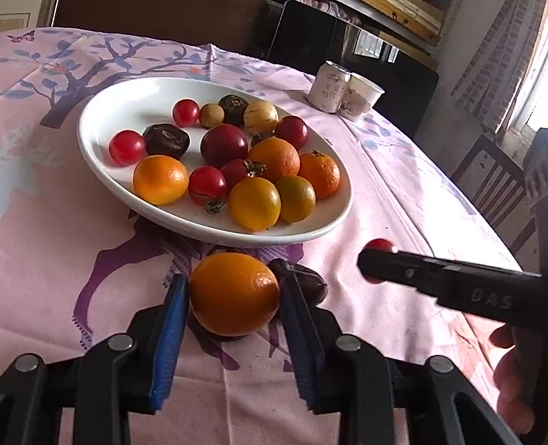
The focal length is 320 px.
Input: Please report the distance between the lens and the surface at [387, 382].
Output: 6.5 cm.
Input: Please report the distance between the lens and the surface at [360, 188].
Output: 38.3 cm.
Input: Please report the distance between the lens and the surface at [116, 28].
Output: 90.7 cm.
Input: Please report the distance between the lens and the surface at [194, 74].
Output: 47.2 cm.
